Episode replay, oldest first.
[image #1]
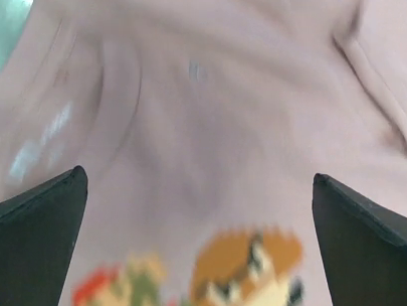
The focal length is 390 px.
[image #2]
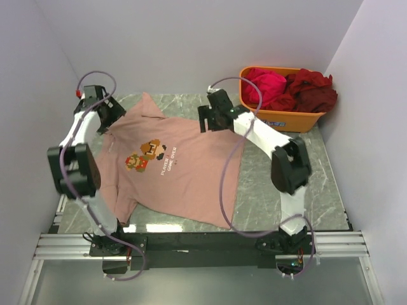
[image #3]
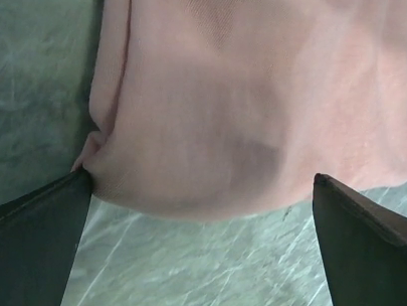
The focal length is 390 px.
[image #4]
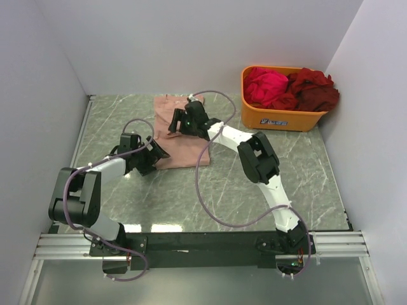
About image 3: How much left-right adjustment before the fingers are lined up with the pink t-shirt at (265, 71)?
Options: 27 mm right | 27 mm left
27 mm right
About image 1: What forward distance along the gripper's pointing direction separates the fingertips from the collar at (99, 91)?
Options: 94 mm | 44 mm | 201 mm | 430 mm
94 mm
